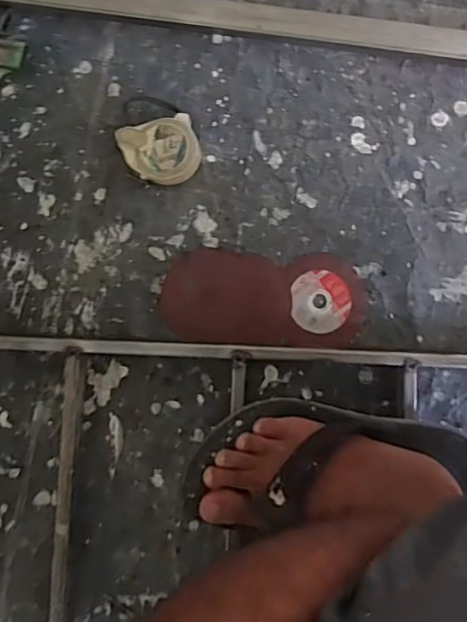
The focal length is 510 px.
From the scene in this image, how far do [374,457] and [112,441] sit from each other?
0.28m

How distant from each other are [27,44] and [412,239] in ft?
1.68

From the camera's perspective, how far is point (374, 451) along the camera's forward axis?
0.54m

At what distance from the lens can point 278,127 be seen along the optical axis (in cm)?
56.2

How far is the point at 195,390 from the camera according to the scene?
61.3cm

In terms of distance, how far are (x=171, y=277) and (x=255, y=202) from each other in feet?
0.42

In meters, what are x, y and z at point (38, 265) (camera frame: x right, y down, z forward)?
(-0.225, -0.060, 0.603)

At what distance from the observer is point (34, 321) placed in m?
0.61

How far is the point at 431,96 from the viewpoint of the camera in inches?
21.55

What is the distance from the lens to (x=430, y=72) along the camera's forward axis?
546mm

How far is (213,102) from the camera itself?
0.56m

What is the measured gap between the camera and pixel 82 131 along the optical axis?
57.1cm

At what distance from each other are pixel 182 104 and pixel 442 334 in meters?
0.40

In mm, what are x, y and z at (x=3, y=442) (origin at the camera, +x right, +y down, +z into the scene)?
(-255, 132, 636)

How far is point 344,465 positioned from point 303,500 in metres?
0.05

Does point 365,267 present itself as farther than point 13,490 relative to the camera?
No

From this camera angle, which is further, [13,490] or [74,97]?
[13,490]

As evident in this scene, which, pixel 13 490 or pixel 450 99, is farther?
pixel 13 490

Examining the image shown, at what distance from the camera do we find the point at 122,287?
597mm

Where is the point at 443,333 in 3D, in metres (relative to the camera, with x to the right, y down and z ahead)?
(0.234, 0.016, 0.593)

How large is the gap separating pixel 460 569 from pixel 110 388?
411mm
